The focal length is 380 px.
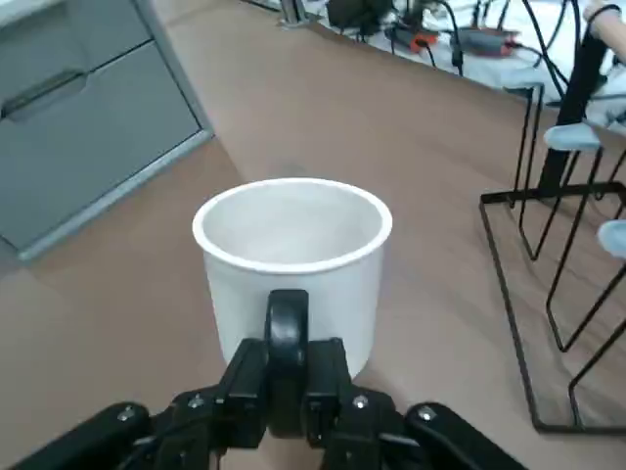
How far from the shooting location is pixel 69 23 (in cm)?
44.8

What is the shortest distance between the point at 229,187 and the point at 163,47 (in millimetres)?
216

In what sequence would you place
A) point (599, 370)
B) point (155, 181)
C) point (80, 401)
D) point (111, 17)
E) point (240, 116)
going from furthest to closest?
point (240, 116) → point (155, 181) → point (111, 17) → point (80, 401) → point (599, 370)

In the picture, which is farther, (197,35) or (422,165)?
(197,35)

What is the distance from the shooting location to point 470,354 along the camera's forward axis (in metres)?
0.303

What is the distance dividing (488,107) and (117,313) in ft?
1.760

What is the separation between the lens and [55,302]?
45.9 centimetres

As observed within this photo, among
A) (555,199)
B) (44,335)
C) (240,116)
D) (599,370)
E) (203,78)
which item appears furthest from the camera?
(203,78)

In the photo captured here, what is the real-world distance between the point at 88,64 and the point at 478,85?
0.535m

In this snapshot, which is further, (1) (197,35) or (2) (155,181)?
(1) (197,35)

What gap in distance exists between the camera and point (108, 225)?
0.537m

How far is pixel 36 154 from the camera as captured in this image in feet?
1.578

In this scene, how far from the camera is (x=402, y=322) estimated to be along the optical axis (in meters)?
0.336

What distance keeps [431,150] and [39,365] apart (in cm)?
51.3

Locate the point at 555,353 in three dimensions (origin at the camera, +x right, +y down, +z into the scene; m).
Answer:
(0.184, 0.088, 0.288)

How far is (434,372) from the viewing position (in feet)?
0.988

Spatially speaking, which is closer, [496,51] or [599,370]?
[599,370]

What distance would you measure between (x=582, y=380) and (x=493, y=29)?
0.570 m

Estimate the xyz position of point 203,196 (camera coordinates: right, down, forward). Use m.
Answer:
(-0.157, -0.060, 0.529)

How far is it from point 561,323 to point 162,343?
36.3 centimetres

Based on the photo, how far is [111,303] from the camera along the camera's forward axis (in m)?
0.435

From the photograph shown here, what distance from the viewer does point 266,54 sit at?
819 mm

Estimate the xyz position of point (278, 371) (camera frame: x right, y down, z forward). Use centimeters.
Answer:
(-1.3, 4.5, 12.8)
